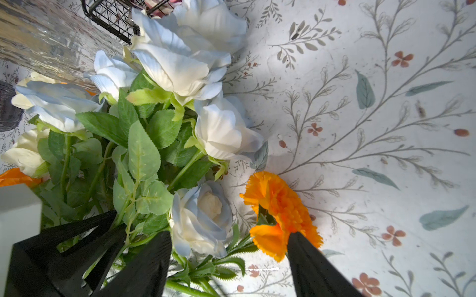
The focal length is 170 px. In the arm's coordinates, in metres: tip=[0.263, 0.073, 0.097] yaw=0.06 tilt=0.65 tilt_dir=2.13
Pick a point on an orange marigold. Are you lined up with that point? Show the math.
Orange marigold: pixel (280, 206)
Going straight down, the gripper lands at: (255, 210)
Gap right in the image ~ 0.024 m
Gap up in the image ~ 0.010 m
Image right, in the arm's axes = (cos(yaw), sin(yaw)) = (cos(0.06), sin(0.06)) = (0.998, 0.060)
Image up, in the arm's axes = (-sin(yaw), cos(yaw)) = (-0.060, 0.998)
Move = gap right * image right + gap up * image up = 0.024 * (0.998, 0.060) + 0.010 * (-0.060, 0.998) = (0.023, 0.011) m
Goal = tip + move = (0.263, 0.073) + (0.023, 0.011) = (0.286, 0.084) m
Length of the move = sqrt(0.023**2 + 0.011**2) = 0.025 m
Lined up (within 0.02 m)? 0.025 >= 0.02, so no
